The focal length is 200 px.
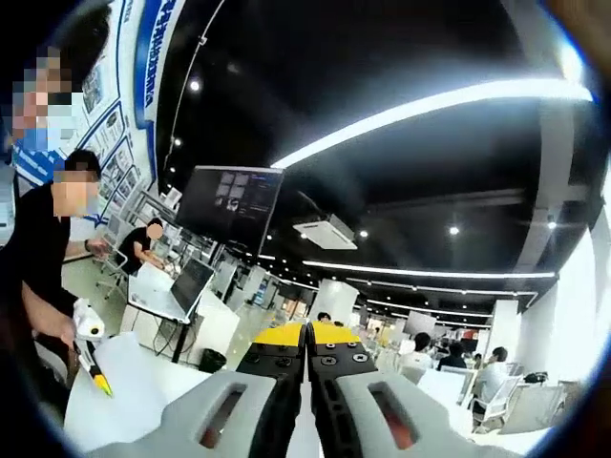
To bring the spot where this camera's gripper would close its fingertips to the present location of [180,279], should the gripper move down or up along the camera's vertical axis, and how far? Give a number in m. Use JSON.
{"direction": "down", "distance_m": 0.184}

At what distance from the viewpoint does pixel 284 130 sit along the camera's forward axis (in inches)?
92.20

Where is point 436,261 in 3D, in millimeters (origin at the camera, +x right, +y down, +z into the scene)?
(2673, 622, 3465)

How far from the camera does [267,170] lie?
2.641 feet

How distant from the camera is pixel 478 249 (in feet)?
8.456

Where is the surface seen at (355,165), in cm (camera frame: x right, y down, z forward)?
(64.5, -86.8, 248.1)

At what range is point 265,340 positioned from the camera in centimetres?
8.1

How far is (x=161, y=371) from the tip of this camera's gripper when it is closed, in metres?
0.637

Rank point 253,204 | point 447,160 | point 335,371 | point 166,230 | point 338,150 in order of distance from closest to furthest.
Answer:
1. point 335,371
2. point 253,204
3. point 447,160
4. point 338,150
5. point 166,230

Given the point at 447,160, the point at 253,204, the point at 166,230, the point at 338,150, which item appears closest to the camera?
the point at 253,204

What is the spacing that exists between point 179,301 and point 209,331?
1.317m

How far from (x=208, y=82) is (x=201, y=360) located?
3294 mm

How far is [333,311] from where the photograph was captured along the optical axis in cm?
627.8

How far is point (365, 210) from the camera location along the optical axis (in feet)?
10.426

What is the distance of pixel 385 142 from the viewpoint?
200.9 cm

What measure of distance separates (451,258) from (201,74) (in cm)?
507.3

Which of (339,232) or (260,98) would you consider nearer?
(260,98)

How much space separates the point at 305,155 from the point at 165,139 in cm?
309.1

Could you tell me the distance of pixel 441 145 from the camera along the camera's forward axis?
169.1cm

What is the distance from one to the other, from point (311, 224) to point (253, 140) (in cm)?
170.9

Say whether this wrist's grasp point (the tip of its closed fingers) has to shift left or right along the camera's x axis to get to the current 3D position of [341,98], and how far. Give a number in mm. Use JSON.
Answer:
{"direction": "right", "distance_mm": 351}

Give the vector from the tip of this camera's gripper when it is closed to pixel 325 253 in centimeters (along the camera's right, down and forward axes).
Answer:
(46.9, 50.3, 500.8)

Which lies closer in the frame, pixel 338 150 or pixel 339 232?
pixel 338 150

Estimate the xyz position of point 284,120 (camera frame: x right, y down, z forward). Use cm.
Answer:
(-27.7, -137.8, 221.2)

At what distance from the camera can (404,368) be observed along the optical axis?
1726 millimetres

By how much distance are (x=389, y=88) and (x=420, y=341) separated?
2.926m

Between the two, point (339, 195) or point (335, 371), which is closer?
point (335, 371)
